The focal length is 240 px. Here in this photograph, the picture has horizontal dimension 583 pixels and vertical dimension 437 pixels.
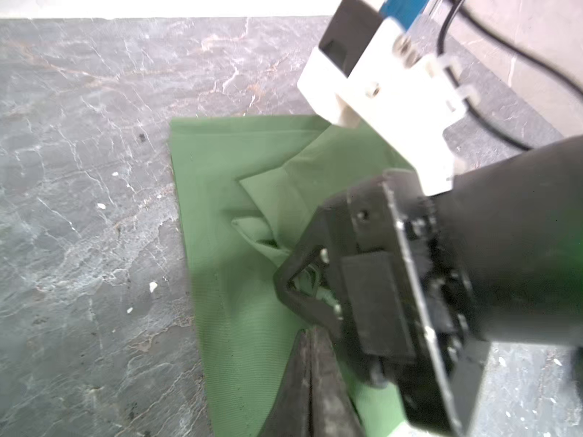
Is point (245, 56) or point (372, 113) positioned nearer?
point (372, 113)

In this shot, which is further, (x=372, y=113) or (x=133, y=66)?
(x=133, y=66)

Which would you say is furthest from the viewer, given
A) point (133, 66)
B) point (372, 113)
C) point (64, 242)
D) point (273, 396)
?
point (133, 66)

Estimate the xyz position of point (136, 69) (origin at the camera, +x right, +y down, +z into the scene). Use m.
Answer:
(-0.157, -0.144, 0.260)

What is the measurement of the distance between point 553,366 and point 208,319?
28.0cm

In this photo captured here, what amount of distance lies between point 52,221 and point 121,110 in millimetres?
108

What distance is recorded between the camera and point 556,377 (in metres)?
0.188

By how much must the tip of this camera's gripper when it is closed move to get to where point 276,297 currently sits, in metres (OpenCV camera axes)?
(-0.018, 0.006, 0.081)

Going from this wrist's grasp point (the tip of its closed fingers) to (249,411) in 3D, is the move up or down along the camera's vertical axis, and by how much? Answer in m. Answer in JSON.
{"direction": "down", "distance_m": 0.057}

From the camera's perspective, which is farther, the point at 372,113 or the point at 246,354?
the point at 246,354

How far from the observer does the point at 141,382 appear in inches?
5.79

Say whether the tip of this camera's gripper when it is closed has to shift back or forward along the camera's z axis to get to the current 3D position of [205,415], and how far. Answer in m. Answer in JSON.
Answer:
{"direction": "forward", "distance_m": 0.048}

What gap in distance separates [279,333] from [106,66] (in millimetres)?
288

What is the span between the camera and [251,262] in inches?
7.32

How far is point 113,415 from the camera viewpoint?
0.457 ft

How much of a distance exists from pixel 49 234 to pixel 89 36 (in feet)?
0.713

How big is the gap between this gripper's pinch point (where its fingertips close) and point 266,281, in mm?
89

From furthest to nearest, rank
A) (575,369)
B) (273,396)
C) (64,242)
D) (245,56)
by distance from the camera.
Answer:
1. (245,56)
2. (575,369)
3. (64,242)
4. (273,396)

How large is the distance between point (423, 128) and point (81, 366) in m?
0.219

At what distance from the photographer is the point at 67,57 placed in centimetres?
24.9

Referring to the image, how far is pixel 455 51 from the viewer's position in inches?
18.23

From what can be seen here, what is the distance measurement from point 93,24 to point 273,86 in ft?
0.662

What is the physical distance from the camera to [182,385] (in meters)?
0.149

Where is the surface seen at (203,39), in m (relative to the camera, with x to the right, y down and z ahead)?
(-0.107, -0.209, 0.306)

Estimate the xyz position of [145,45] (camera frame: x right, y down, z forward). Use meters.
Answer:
(-0.160, -0.180, 0.279)

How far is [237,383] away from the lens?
0.152 m

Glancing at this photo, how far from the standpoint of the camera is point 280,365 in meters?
0.159
